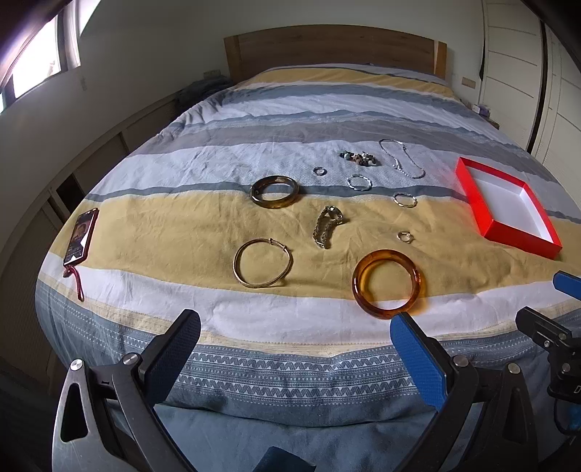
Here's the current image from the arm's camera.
point (344, 394) range from camera: 6 inches
depth at point (144, 210): 13 inches
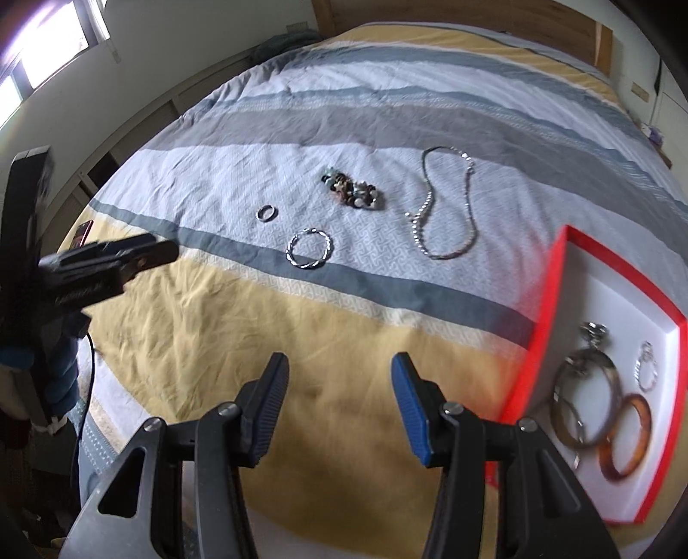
point (192, 268) range from camera: 10 inches
depth at point (290, 389): 7 inches
